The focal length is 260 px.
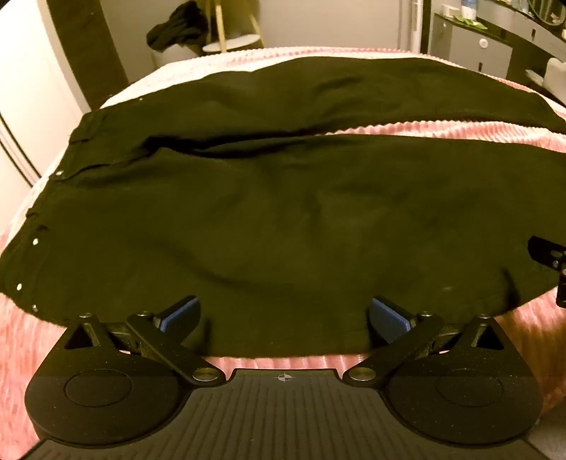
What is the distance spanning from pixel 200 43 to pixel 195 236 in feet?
5.971

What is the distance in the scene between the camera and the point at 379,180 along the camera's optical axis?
233mm

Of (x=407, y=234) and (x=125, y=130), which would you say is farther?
(x=125, y=130)

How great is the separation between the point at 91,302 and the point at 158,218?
104mm

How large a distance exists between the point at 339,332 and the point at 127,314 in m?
0.163

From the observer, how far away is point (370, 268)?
18.8cm

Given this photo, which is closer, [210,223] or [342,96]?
[210,223]

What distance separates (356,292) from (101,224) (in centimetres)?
25.9

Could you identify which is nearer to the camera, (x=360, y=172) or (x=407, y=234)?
(x=407, y=234)

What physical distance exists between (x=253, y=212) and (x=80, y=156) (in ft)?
1.089

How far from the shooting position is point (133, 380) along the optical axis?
5.5cm

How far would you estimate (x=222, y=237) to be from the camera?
8.39 inches

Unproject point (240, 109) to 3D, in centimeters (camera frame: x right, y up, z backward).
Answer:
(-5.9, 17.0, -32.8)

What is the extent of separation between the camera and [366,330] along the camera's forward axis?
0.163 m

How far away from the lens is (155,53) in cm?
138.1

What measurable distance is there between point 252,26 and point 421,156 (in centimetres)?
182.4

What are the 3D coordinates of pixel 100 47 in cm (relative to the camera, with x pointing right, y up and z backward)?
(-168.9, 172.8, -152.7)

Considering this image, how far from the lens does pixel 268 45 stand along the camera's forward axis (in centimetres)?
155.1

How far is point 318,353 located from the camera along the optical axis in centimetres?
16.0

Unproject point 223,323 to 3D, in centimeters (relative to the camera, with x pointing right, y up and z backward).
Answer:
(-4.3, -6.3, -17.7)

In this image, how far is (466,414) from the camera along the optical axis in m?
0.040

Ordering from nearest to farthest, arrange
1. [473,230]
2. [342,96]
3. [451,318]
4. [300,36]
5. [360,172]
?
[451,318]
[473,230]
[360,172]
[342,96]
[300,36]

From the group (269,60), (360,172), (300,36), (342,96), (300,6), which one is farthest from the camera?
(300,36)
